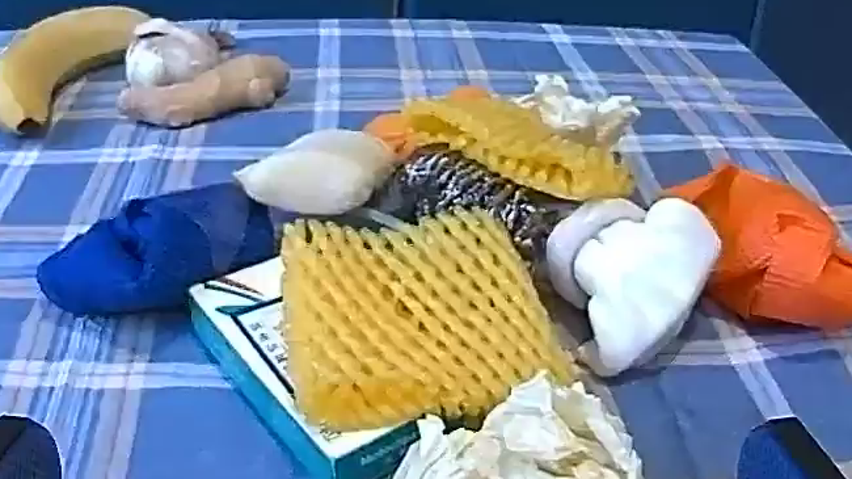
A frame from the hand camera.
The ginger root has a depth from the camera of 0.418 m.
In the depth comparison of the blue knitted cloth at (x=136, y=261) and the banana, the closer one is the blue knitted cloth.
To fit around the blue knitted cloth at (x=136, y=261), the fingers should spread 0.040 m.
